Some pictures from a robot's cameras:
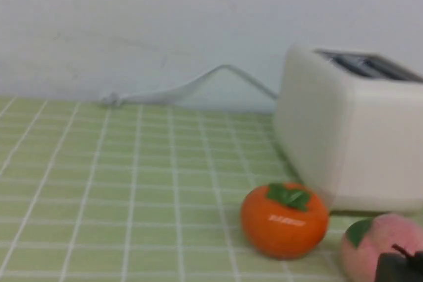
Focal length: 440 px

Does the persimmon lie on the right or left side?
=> right
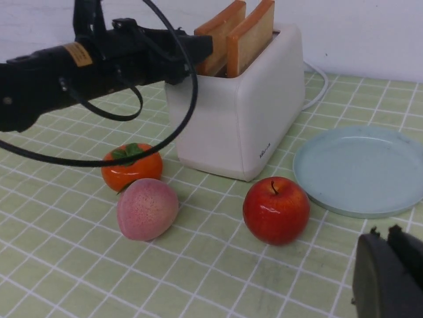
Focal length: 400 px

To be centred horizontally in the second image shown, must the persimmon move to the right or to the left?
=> right
